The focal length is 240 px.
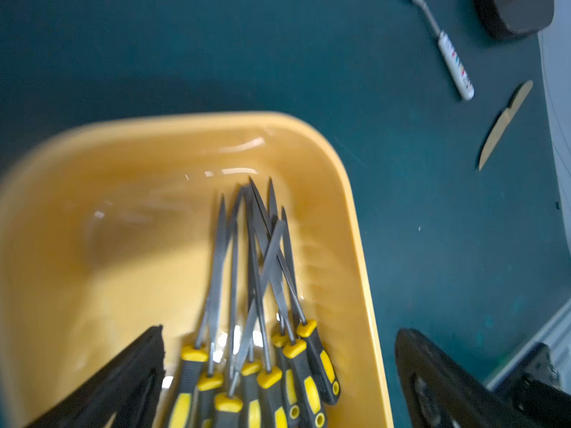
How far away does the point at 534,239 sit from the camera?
383mm

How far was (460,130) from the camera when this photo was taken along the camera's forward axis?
307 mm

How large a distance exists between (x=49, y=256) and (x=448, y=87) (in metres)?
0.402

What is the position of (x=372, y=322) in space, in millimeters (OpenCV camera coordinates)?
(54, 63, 150)

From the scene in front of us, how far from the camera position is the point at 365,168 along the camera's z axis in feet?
0.778

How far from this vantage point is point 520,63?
379 millimetres

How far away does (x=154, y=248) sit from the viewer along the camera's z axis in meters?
0.154

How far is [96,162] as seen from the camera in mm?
112

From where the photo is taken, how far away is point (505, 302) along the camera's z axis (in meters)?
0.340

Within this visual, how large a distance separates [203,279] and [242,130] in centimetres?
9.9

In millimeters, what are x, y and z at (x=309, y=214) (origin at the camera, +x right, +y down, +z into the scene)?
(18, 0, 182)

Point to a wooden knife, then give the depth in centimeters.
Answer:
(504, 123), 34.5 centimeters

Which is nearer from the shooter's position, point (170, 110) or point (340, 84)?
point (170, 110)

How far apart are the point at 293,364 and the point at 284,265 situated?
63 mm

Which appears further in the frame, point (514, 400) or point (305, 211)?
point (514, 400)

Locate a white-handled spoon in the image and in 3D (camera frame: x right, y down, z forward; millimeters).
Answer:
(454, 62), at (208, -174, 291)

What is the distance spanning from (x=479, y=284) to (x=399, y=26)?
0.312m

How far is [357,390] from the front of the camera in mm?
172

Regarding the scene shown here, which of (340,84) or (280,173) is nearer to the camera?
(280,173)
